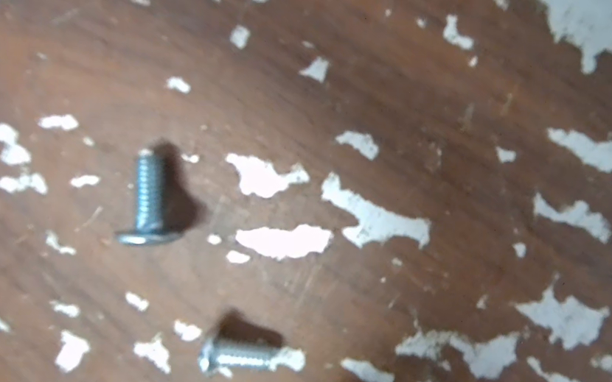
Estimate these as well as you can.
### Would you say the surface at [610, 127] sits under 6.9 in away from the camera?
Yep

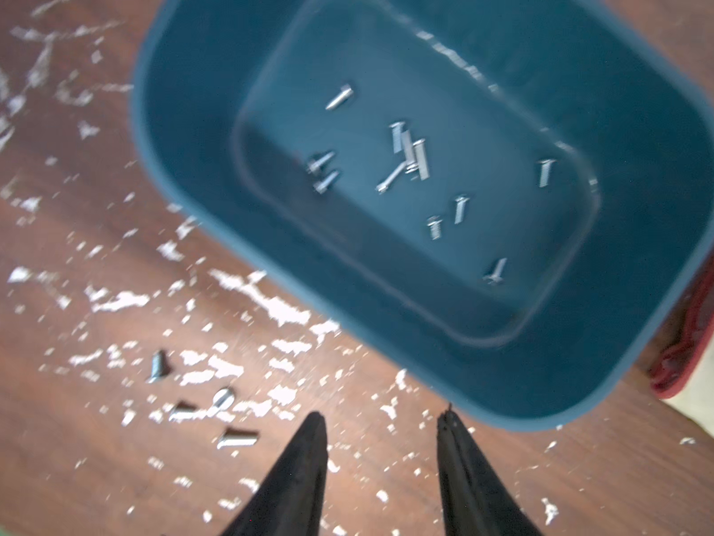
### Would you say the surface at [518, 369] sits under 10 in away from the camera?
Yep

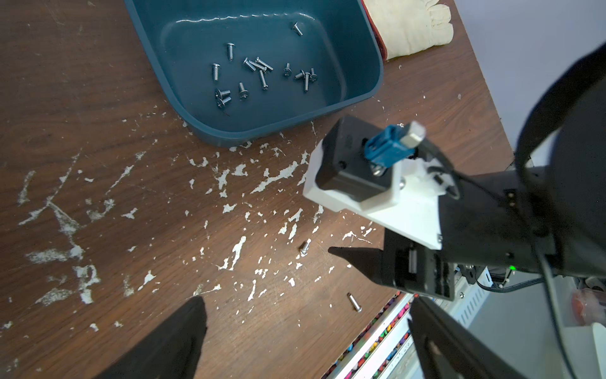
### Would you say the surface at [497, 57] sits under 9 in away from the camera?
Nope

